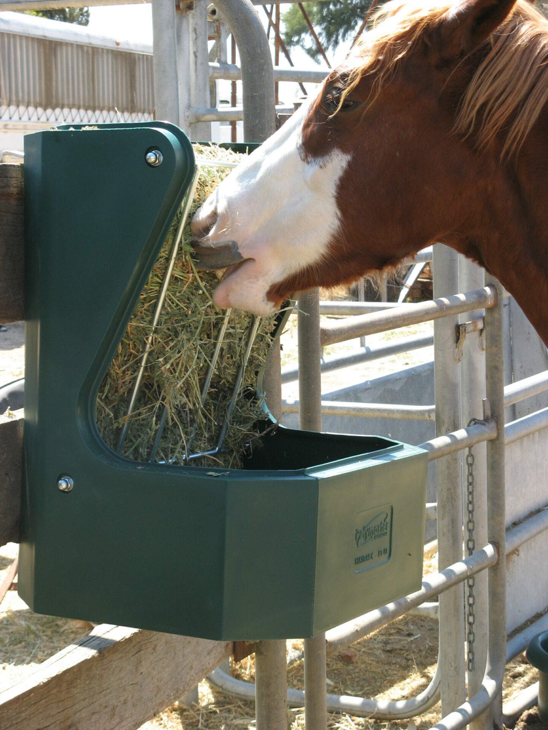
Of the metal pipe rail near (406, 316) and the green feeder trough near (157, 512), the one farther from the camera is the metal pipe rail.
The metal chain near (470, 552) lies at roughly 9.2ft from the camera.
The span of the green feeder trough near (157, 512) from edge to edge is 1.8ft.
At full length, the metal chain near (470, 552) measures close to 2.0ft.
